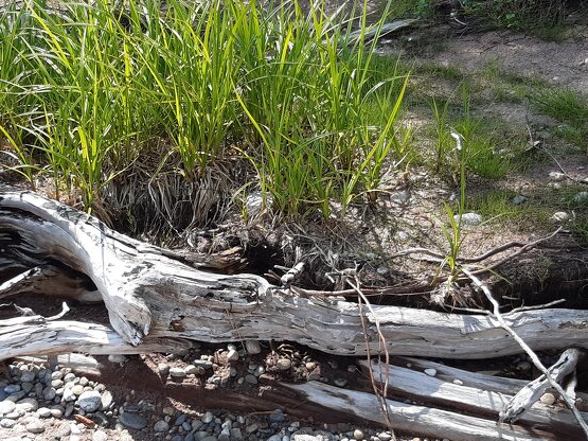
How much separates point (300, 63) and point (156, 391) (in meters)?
1.64

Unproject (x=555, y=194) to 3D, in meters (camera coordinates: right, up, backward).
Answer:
(1.21, 0.12, -4.00)

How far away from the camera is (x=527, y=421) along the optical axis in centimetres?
322

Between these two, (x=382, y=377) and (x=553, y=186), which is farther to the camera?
(x=553, y=186)

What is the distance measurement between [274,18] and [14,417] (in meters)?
2.50

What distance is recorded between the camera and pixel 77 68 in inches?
157

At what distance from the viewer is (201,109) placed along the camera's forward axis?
3866 millimetres

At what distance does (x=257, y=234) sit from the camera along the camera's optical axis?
3.69 metres

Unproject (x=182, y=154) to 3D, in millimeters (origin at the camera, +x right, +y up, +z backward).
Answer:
(-519, 309, -3881)

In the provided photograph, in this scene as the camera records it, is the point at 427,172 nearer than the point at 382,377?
No

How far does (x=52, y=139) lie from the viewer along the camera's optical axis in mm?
3847

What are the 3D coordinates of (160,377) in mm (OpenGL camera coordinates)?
(-543, -637, -3401)

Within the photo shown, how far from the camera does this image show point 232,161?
4.02 m

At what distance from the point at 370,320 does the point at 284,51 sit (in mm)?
1373

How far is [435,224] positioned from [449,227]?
0.06 m

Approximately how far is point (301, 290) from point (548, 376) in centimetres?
95

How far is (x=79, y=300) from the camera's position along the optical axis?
3887mm

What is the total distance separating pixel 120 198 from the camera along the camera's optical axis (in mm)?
3958

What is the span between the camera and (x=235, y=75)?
396 centimetres

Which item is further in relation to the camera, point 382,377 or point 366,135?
point 366,135

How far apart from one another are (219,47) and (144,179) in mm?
723
